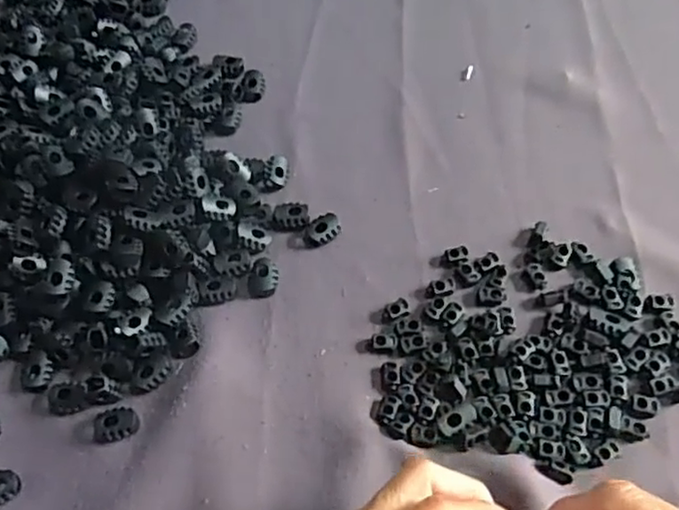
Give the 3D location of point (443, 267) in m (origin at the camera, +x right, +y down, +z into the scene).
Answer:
(0.060, 0.008, 0.389)

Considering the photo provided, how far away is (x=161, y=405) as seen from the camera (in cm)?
34.2

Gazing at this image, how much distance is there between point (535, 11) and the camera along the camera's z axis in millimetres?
495

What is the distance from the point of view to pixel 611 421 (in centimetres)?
33.9

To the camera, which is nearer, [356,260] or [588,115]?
[356,260]

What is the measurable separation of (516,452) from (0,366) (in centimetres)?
28.2

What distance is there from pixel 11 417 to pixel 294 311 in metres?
0.164

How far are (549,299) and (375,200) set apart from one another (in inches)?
4.68

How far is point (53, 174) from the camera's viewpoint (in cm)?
37.1

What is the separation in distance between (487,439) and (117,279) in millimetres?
217

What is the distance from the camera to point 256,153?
43.0cm

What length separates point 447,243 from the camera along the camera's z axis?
39.7cm

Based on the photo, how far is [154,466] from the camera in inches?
12.83

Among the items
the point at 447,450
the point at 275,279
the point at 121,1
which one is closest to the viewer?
the point at 447,450

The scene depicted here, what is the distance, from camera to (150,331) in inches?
13.90

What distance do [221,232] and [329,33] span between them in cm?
18.7

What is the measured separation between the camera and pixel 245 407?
34.2cm

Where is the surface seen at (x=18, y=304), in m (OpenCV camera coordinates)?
(-0.179, 0.028, 0.356)

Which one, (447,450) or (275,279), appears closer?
(447,450)

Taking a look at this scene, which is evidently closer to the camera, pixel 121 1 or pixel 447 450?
pixel 447 450

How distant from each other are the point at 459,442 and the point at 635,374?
103 millimetres

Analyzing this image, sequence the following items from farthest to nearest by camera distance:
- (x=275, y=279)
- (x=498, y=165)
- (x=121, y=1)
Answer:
(x=121, y=1) > (x=498, y=165) > (x=275, y=279)

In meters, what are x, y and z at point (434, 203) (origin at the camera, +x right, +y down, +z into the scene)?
(0.058, -0.031, 0.411)
